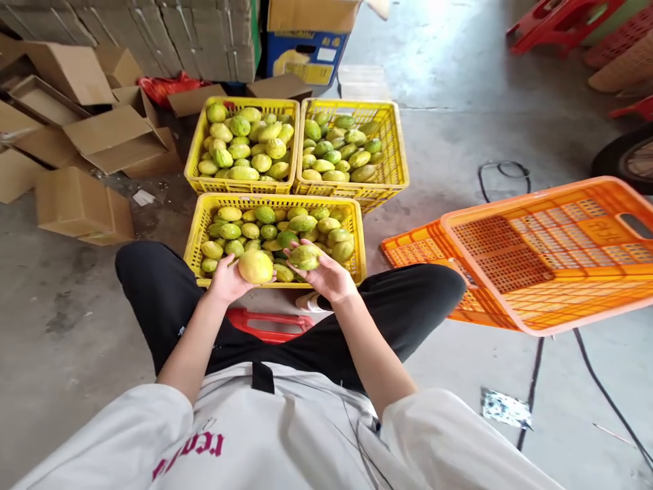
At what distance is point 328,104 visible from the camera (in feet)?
2.670

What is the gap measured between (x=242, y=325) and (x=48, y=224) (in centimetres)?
70.0

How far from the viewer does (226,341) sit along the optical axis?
360mm

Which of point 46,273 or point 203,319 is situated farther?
point 46,273

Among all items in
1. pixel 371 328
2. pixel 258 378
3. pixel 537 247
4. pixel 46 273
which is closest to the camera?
pixel 258 378

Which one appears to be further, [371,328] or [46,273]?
[46,273]

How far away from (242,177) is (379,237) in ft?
2.051

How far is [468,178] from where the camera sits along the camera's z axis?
4.066 ft

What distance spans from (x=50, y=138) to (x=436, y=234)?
1503mm

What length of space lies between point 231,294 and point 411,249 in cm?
65.4

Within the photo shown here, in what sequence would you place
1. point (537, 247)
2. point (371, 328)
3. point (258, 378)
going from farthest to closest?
point (537, 247), point (371, 328), point (258, 378)

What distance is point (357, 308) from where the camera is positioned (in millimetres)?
387

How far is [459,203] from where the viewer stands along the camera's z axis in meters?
1.143

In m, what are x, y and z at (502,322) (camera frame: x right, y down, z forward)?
(0.409, 0.255, 0.678)

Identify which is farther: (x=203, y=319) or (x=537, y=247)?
(x=537, y=247)

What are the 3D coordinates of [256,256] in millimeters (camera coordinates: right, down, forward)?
(-122, 27, 352)

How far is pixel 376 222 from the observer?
981 mm

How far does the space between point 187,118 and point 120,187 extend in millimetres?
525

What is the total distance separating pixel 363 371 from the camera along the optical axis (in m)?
0.346

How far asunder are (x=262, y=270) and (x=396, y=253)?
25.06 inches

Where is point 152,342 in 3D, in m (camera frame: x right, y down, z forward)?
(-0.296, 0.227, 0.297)

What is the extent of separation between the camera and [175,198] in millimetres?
780

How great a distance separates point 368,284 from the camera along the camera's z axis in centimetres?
52.5
